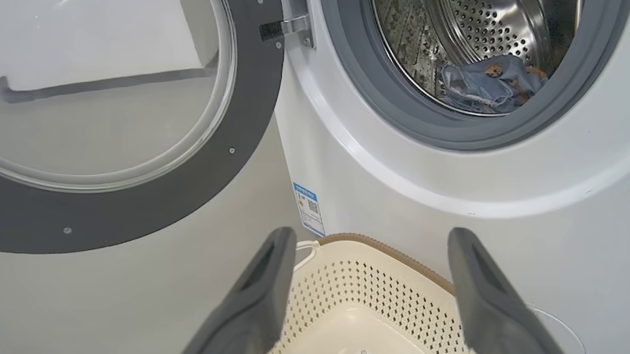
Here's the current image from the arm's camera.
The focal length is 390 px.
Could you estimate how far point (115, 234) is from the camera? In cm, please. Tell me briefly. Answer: Point (115, 234) sits 50.2 cm from the camera.
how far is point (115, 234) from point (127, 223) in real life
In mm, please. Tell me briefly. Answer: The vector from point (127, 223) to point (115, 234) has a length of 19 mm.
